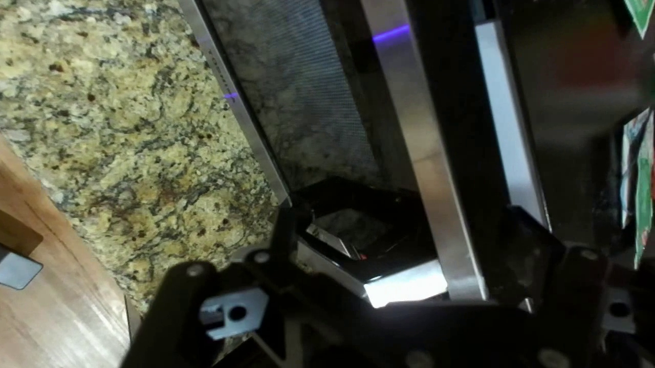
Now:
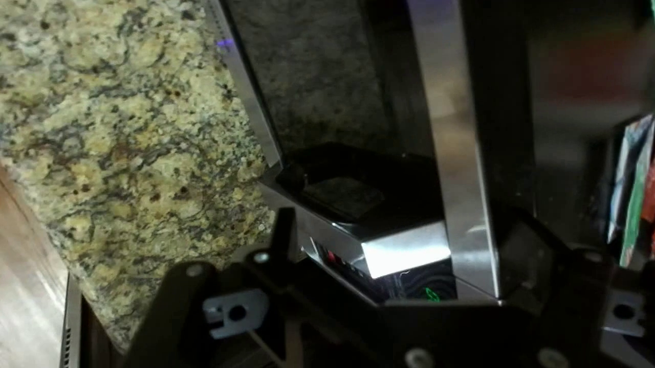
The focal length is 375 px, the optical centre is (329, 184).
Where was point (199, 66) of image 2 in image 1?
[225, 108]
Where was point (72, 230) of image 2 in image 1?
[135, 272]
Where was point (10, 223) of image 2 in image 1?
[62, 263]
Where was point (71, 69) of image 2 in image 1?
[117, 132]
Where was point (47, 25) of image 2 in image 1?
[93, 97]
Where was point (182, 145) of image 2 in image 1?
[219, 181]
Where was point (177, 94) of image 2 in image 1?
[209, 136]
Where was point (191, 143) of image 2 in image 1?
[226, 179]
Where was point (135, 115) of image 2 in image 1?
[175, 162]
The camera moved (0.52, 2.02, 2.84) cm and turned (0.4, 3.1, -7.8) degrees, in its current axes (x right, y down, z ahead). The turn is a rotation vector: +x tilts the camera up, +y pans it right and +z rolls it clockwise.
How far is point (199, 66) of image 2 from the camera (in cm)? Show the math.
Same point in image 1: (225, 108)
Lens distortion: small
Corrected for the turn = (225, 108) rotated by (-0.4, -3.1, 7.8) degrees = (214, 95)
Disparity in y = 95 - 66 = 29 px
Pixels from centre = 95 - 184 = -89 px
Depth = (focal length * move down - pixels from centre * move ahead) / disparity = (375 * 2.02 - (-89) * 2.84) / 29 = (757.5 - (-252.76)) / 29 = 1010.26 / 29 = 34.8 cm
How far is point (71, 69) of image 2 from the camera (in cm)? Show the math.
Same point in image 1: (117, 132)
Lens distortion: small
Corrected for the turn = (117, 132) rotated by (-0.4, -3.1, 7.8) degrees = (99, 102)
Disparity in y = 102 - 69 = 33 px
Pixels from centre = 102 - 184 = -82 px
Depth = (focal length * move down - pixels from centre * move ahead) / disparity = (375 * 2.02 - (-82) * 2.84) / 33 = (757.5 - (-232.88)) / 33 = 990.38 / 33 = 30.0 cm
